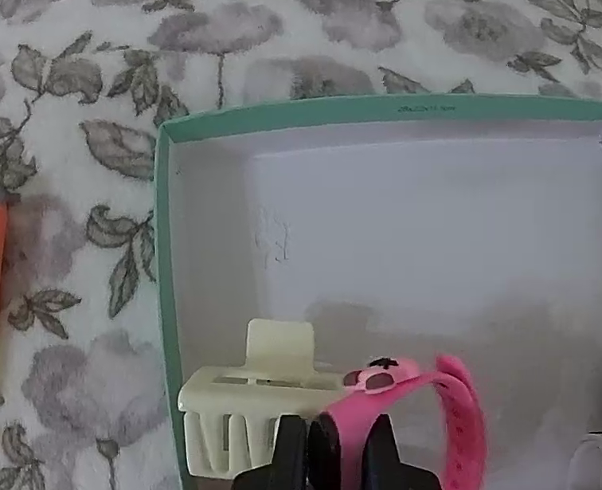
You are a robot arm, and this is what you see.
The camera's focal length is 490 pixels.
How far off is the surface at column 213, row 488 from the surface at column 529, row 106?
Answer: 8.6 inches.
Please compute the straight-line distance between the surface at column 392, row 55 and the surface at column 154, row 427.
Answer: 8.5 inches.
Camera distance of the surface at column 213, row 488?
Answer: 6.4 inches.
